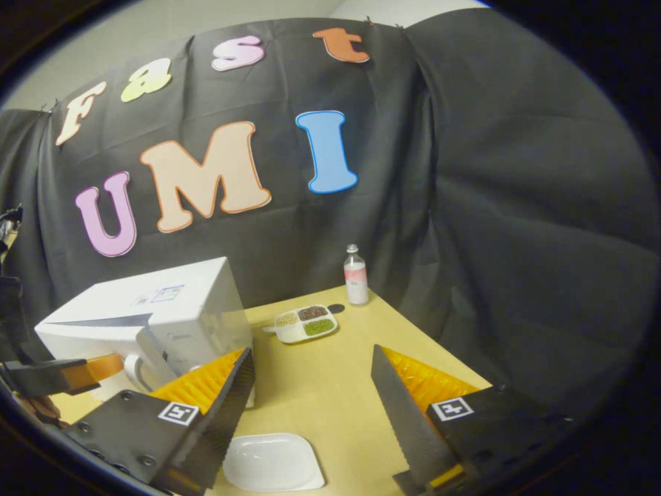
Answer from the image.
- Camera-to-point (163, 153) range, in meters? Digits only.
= 0.511
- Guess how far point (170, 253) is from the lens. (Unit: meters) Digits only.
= 0.601
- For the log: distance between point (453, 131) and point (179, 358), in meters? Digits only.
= 0.958
